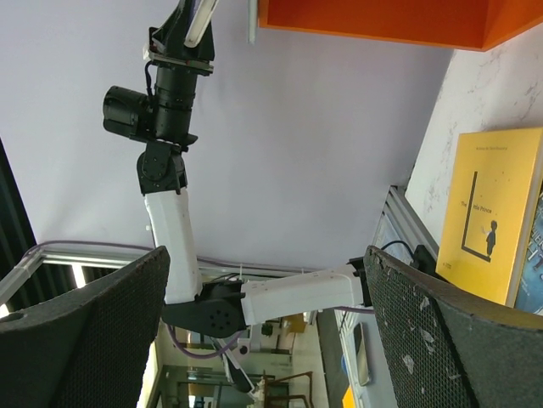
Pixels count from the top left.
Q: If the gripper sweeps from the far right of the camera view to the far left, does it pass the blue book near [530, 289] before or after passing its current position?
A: before
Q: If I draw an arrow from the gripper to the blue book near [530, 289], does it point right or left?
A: right
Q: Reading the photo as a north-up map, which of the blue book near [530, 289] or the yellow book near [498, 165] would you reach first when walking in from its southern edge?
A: the blue book
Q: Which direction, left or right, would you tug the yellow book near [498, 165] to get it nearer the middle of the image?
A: left
